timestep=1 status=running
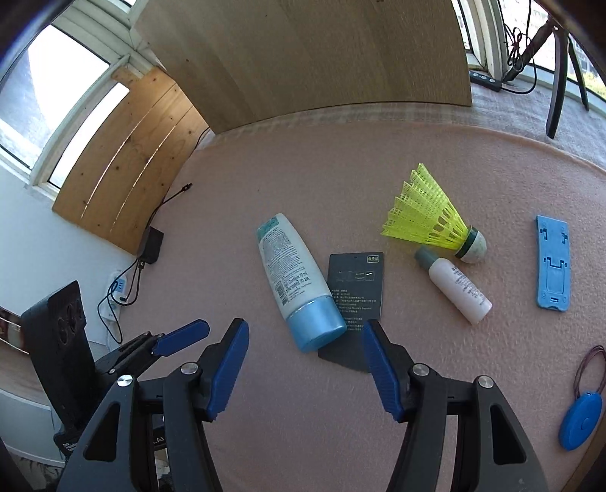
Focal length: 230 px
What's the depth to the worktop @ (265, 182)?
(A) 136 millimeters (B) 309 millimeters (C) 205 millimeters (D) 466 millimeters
(B) 309 millimeters
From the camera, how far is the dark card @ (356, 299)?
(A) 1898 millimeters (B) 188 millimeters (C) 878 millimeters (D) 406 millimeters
(B) 188 millimeters
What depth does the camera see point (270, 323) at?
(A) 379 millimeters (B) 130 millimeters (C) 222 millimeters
(C) 222 millimeters
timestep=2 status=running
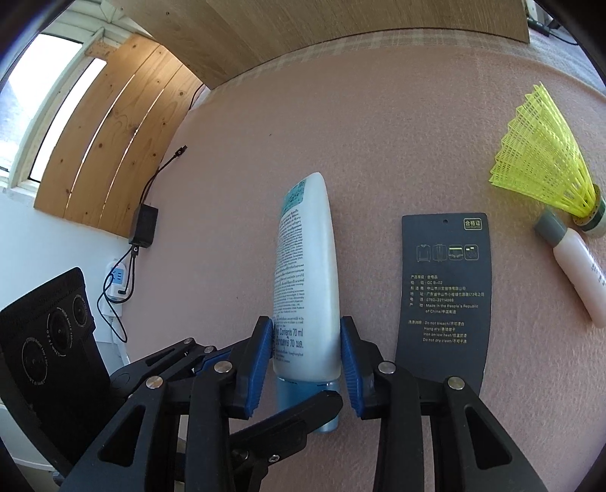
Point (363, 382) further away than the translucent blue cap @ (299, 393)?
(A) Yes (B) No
(B) No
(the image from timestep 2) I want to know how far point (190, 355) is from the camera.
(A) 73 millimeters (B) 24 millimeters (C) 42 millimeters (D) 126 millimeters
(D) 126 millimeters
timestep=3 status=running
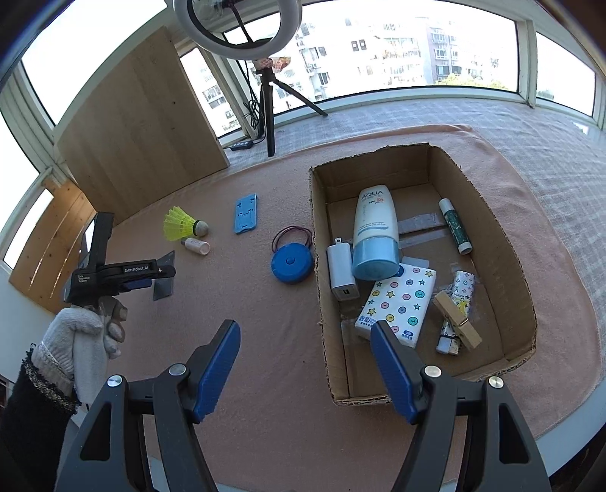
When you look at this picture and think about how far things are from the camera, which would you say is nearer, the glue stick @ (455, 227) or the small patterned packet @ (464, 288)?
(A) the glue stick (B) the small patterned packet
(B) the small patterned packet
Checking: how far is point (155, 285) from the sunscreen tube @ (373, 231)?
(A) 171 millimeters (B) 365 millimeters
(B) 365 millimeters
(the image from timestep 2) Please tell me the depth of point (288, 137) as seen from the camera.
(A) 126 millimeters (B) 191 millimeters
(B) 191 millimeters
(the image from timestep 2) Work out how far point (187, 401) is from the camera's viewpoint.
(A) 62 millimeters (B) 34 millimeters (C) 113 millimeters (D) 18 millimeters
(A) 62 millimeters
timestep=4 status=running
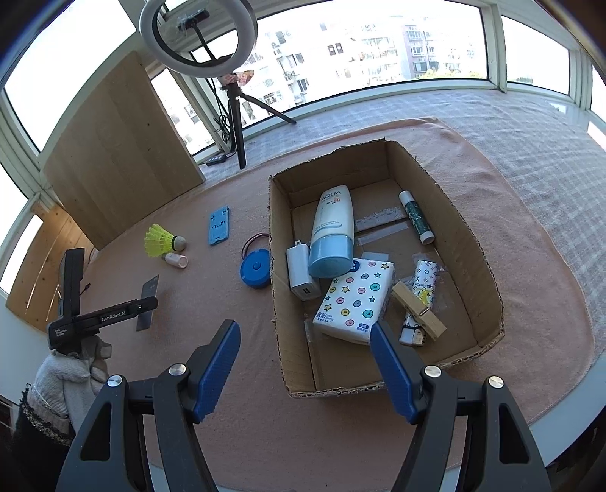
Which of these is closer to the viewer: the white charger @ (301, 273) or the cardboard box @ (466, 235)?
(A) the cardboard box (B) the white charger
(A) the cardboard box
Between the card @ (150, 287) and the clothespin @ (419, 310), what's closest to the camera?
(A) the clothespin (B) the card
(A) the clothespin
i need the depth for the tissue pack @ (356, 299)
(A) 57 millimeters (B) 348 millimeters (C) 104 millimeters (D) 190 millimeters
(D) 190 millimeters
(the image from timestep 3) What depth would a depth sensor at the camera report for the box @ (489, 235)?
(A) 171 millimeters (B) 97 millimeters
(A) 171 millimeters
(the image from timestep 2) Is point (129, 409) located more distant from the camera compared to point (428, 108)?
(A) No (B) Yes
(A) No
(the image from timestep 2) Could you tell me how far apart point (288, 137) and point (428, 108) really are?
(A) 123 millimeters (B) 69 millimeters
(A) 123 millimeters
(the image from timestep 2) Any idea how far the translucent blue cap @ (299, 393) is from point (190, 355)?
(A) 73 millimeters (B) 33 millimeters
(A) 73 millimeters
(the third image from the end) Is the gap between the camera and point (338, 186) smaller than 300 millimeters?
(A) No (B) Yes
(B) Yes
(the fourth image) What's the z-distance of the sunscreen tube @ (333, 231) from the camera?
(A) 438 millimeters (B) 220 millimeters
(B) 220 millimeters
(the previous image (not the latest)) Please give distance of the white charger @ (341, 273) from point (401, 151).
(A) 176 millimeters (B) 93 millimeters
(A) 176 millimeters
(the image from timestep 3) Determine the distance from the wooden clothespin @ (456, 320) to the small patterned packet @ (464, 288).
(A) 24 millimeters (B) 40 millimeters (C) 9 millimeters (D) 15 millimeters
(B) 40 millimeters
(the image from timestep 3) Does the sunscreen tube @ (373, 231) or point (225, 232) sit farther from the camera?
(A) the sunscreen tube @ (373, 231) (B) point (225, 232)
(B) point (225, 232)
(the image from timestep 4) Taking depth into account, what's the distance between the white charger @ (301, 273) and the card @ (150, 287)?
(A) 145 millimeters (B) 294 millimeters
(B) 294 millimeters
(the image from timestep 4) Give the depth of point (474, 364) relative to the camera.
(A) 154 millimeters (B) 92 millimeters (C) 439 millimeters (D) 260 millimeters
(A) 154 millimeters
